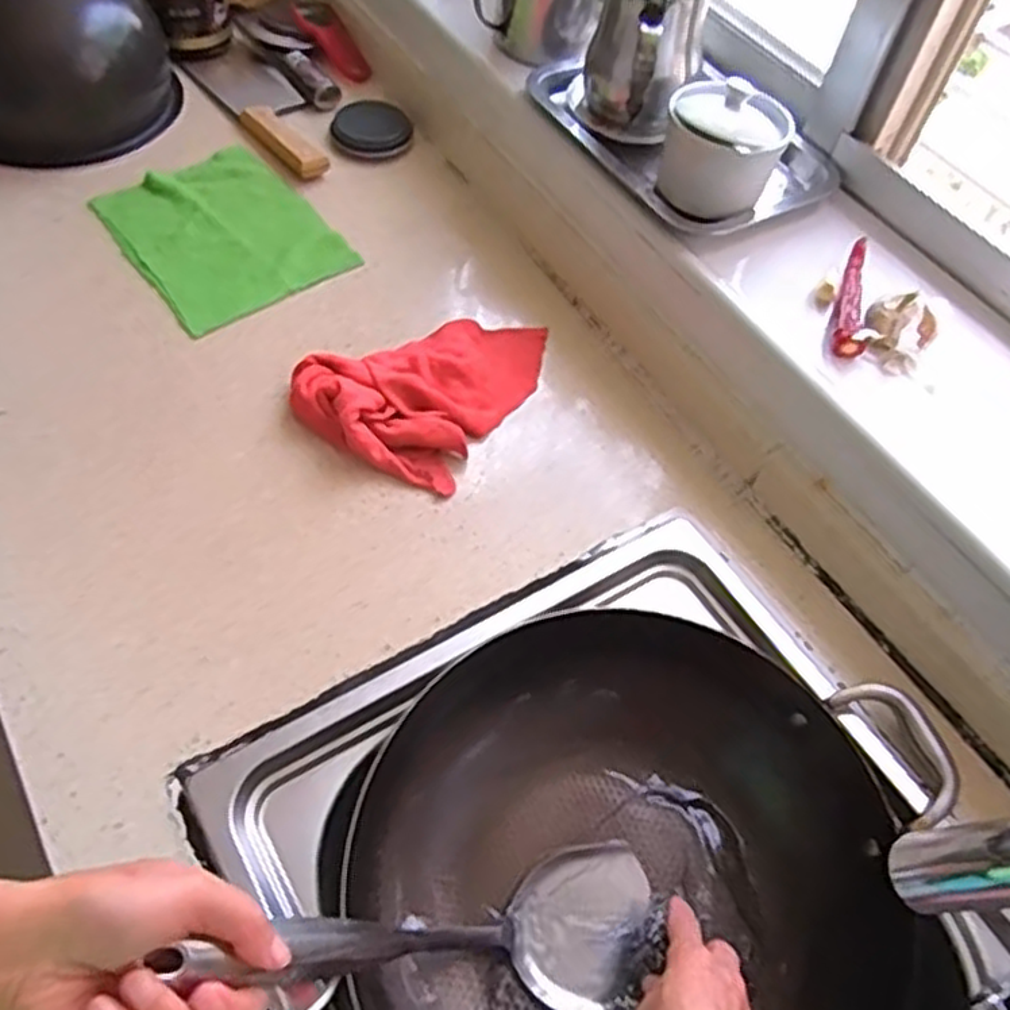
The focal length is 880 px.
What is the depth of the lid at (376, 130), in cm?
88.3
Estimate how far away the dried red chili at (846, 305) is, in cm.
65.1
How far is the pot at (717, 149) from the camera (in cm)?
68.4
